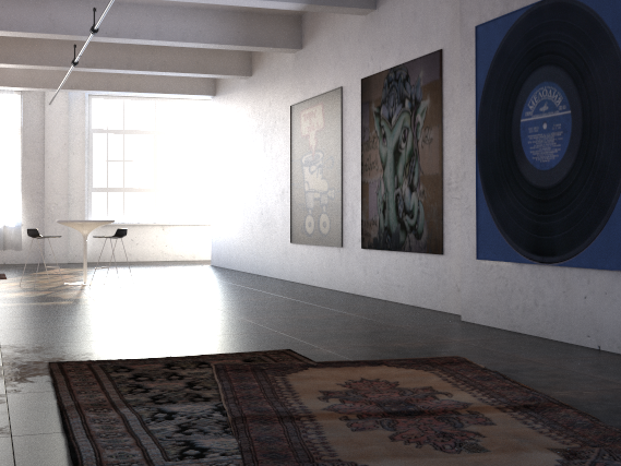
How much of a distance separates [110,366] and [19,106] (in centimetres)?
1628

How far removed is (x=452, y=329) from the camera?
327 inches

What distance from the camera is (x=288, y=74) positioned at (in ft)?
49.0

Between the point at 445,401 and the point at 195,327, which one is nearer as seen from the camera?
the point at 445,401

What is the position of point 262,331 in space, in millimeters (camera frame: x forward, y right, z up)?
(8268, -404, -832)

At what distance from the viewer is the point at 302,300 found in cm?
1132

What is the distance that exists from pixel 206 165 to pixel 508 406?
1854 cm

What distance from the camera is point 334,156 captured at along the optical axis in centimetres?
1294

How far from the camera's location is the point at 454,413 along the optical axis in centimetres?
459

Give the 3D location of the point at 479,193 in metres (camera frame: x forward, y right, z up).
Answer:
(8.63, 1.52, 0.35)

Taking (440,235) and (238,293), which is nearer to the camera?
(440,235)

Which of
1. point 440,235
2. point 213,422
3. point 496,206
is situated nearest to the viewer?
point 213,422

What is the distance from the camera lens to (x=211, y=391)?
17.4 ft

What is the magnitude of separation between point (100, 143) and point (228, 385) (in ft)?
57.1

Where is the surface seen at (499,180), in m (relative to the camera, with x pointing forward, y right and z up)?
(8.28, 1.63, 0.45)

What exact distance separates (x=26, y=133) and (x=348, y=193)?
36.6ft

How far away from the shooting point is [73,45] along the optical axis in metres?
16.1

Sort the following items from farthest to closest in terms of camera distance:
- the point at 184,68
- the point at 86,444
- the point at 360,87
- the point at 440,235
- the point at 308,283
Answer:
the point at 184,68, the point at 308,283, the point at 360,87, the point at 440,235, the point at 86,444

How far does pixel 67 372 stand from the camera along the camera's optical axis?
6015 millimetres

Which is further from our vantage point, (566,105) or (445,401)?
(566,105)

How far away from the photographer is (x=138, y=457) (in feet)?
12.6

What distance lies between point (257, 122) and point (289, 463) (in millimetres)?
13358

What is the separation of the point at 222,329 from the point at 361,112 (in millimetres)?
4446
